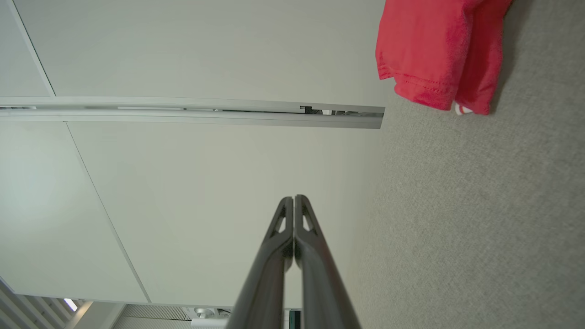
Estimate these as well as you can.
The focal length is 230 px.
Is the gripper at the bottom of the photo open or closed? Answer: Closed
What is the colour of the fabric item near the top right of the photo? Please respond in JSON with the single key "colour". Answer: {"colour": "red"}
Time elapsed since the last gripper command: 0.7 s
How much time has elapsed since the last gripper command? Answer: 0.7 s
The spot at pixel (509,135) is how far from the camera (cm)? Format: JSON Answer: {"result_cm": 14.2}
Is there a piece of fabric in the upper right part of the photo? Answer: Yes
How far does the camera sit from the garment near (434,55) (cm)? Format: JSON Answer: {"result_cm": 15.6}
